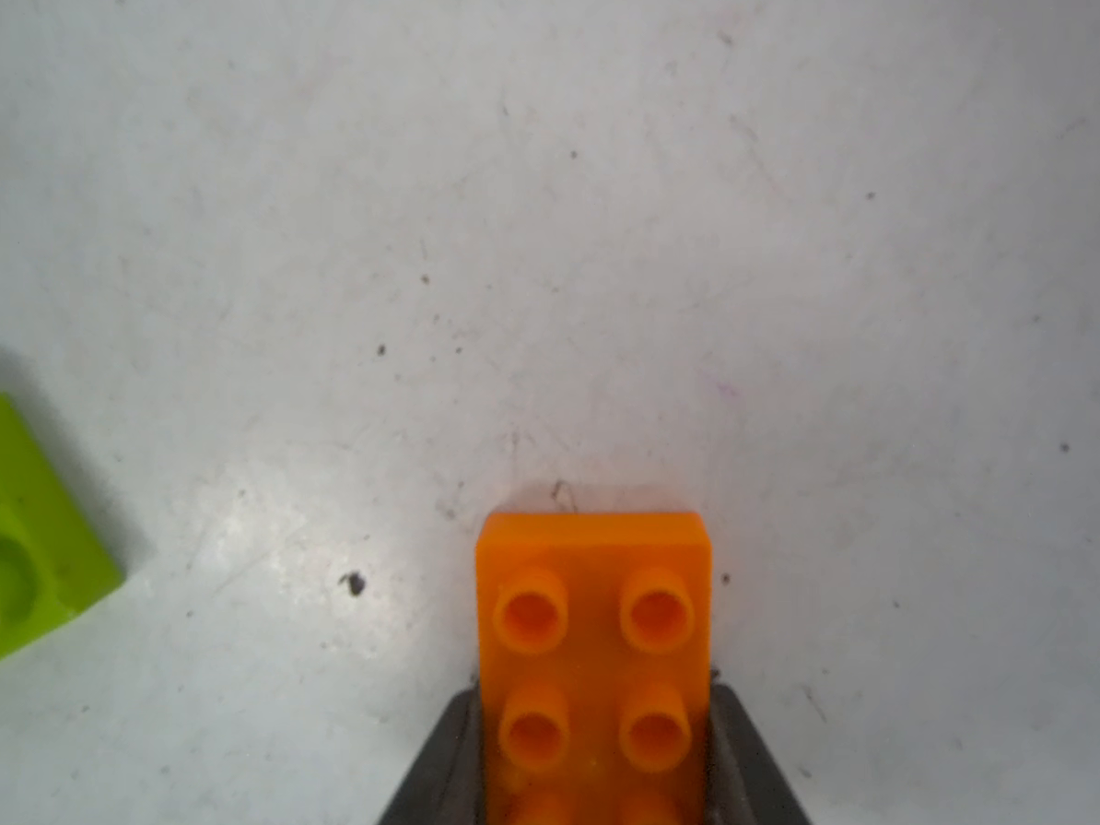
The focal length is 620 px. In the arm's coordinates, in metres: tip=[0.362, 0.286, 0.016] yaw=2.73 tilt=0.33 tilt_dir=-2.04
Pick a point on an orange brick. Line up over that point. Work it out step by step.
Orange brick: pixel (590, 633)
Where the gripper would land: (602, 727)
Gap right in the picture ≈ -0.001 m
Gap up in the picture ≈ 0.020 m
Picture right, in the arm's axes = (cos(yaw), sin(yaw)) = (cos(2.73), sin(2.73)) = (-0.916, 0.400)
Picture up, in the arm's axes = (-sin(yaw), cos(yaw)) = (-0.400, -0.916)
Move = gap right × picture right + gap up × picture up = -0.001 × (-0.916, 0.400) + 0.020 × (-0.400, -0.916) = (-0.007, -0.019) m
New position = tip + move = (0.362, 0.286) + (-0.007, -0.019) = (0.355, 0.267) m
Distance to move = √((-0.007)² + (-0.019)²) = 0.02025 m
Lined up to begin with (within 0.02 m)? 0.02025 ≥ 0.02, so no
